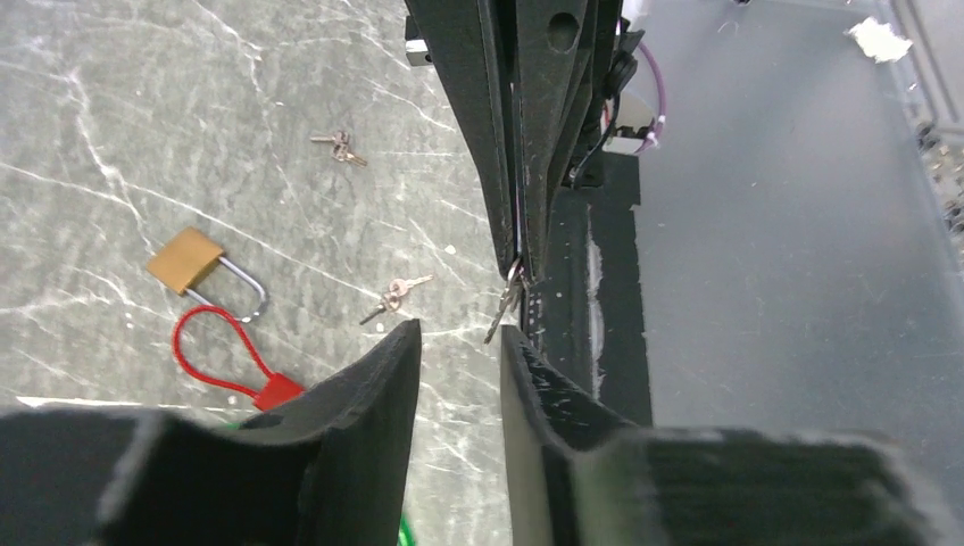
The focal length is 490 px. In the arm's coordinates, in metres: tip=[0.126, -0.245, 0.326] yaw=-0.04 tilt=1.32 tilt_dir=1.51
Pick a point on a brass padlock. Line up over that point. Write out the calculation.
Brass padlock: at (189, 256)
Where the gripper would land: (448, 442)
Gap right in the picture ≈ -0.253 m
Gap up in the picture ≈ 0.159 m
Picture right, in the arm's axes = (cos(yaw), sin(yaw)) = (cos(-0.04), sin(-0.04)) = (0.999, -0.040)
Picture up, in the arm's axes = (-sin(yaw), cos(yaw)) = (0.040, 0.999)
Move = gap right * picture right + gap up * picture up = -0.253 * (0.999, -0.040) + 0.159 * (0.040, 0.999) = (-0.246, 0.169) m
Target = tip + move = (0.126, -0.245) + (-0.246, 0.169) = (-0.120, -0.076) m
Distance to move = sqrt((-0.246)^2 + 0.169^2) = 0.298 m
Lined up before moving (within 0.02 m)? 0.298 >= 0.02, so no
